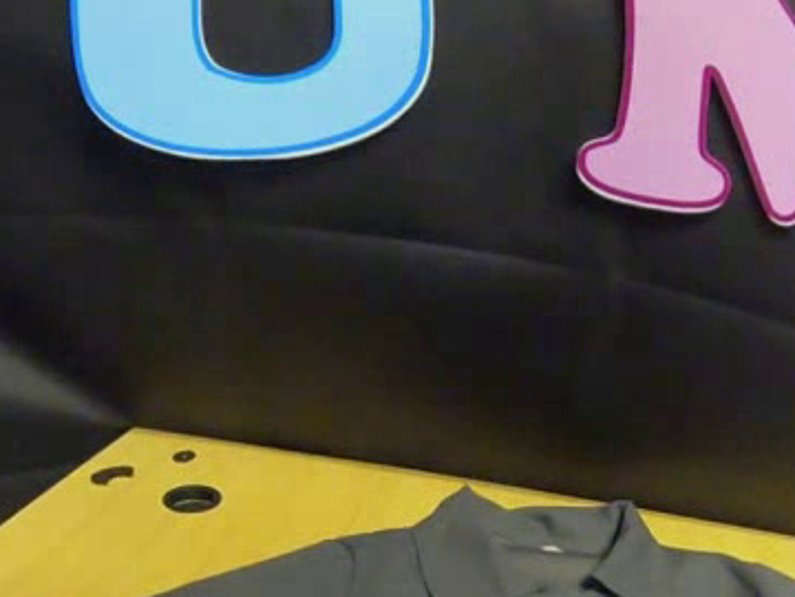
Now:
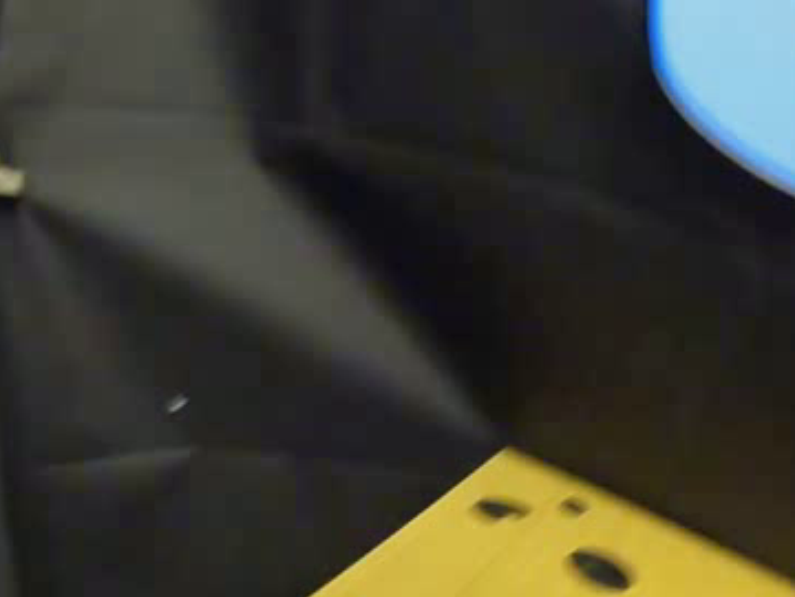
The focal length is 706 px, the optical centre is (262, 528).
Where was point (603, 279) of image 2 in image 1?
[117, 276]
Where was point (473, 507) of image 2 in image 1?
[88, 480]
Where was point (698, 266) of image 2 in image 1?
[175, 241]
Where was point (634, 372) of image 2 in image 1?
[172, 338]
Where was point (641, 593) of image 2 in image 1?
[226, 507]
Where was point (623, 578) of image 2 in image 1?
[212, 499]
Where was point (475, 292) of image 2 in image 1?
[42, 315]
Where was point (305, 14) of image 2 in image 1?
out of view
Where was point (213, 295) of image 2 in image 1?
out of view
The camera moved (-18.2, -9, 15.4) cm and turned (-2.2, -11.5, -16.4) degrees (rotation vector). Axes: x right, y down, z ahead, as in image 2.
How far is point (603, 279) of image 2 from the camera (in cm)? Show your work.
In image 1: (117, 276)
Lens distortion: too large to triangulate
Depth ≈ 44.9 cm
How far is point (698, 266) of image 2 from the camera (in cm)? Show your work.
In image 1: (175, 241)
Lens distortion: too large to triangulate
Depth ≈ 39.0 cm
